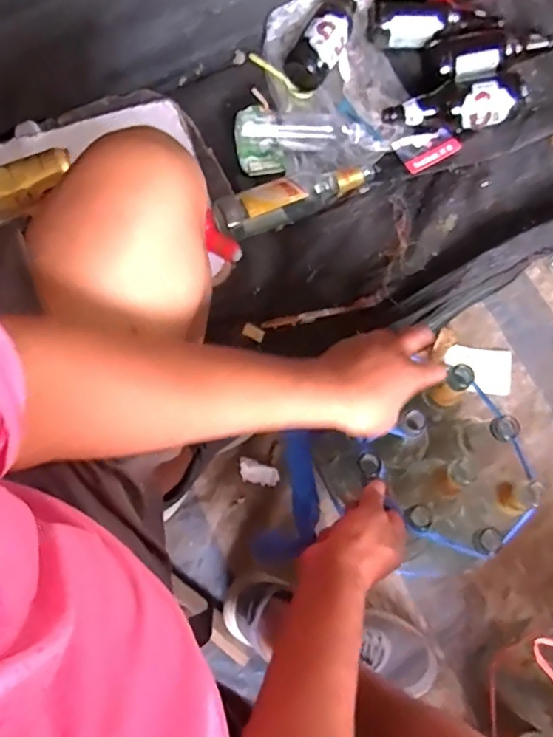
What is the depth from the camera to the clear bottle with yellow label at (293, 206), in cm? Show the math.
Edge pixels: (217, 225), (371, 170)
Actual size across the view ≈ 26.7 cm
Size in the image = √((371 - 217)² + (225 - 170)²) = 164 px
Focal length ≈ 590 px
Depth = focal length × actual size / size in the image = 590 × 26.7 / 164 = 96.1 cm
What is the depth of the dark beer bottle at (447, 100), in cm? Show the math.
Edge pixels: (382, 120), (527, 95)
Actual size across the view ≈ 24.4 cm
Size in the image = √((527 - 382)² + (120 - 95)²) = 147 px
Depth = focal length × actual size / size in the image = 590 × 24.4 / 147 = 97.9 cm
